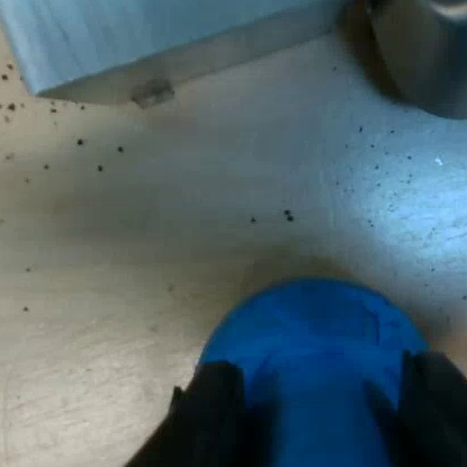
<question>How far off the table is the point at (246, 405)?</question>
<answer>4.6 centimetres.</answer>
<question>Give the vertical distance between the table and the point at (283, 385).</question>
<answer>4.8 centimetres.</answer>
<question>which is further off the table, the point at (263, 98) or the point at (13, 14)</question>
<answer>The point at (13, 14).</answer>
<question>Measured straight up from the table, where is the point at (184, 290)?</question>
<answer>0.0 centimetres.</answer>
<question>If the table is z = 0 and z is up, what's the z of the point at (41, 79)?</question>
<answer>5.1 centimetres.</answer>
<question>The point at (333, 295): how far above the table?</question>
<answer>2.5 centimetres.</answer>
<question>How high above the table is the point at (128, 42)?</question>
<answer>5.1 centimetres.</answer>
